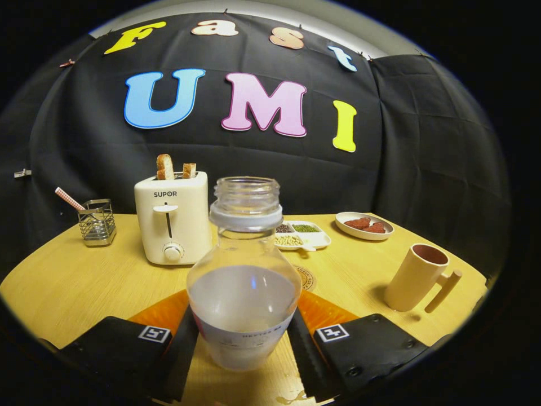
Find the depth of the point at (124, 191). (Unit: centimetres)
~49 cm
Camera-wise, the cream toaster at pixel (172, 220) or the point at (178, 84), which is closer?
the cream toaster at pixel (172, 220)
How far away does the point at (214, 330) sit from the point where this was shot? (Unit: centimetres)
~7 cm
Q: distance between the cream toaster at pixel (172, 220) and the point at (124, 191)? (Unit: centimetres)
~44 cm
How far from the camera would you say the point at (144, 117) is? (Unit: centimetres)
~46 cm
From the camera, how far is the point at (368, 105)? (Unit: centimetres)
~86 cm
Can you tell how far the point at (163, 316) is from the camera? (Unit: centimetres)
~8 cm
